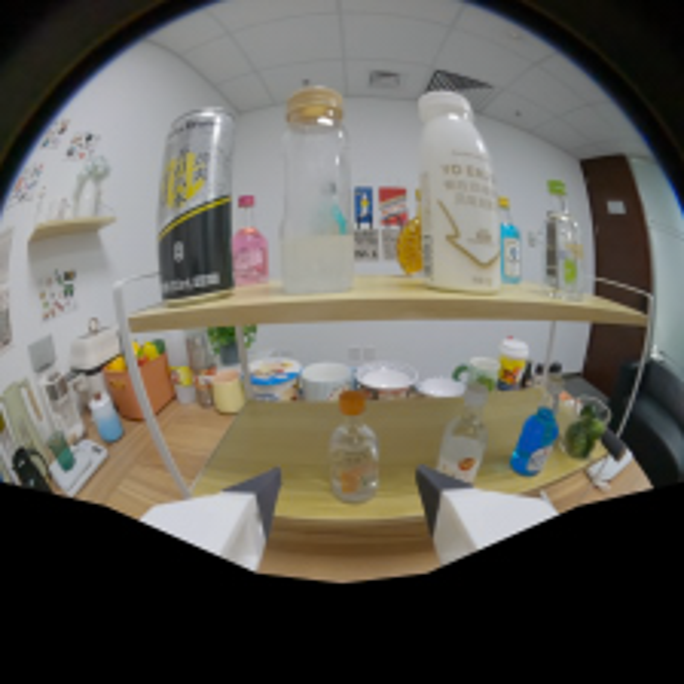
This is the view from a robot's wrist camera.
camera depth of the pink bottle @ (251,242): 9.5 in
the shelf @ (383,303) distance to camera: 5.0 in
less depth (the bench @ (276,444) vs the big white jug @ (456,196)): The big white jug
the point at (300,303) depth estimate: 5.0 in
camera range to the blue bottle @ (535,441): 7.0 in
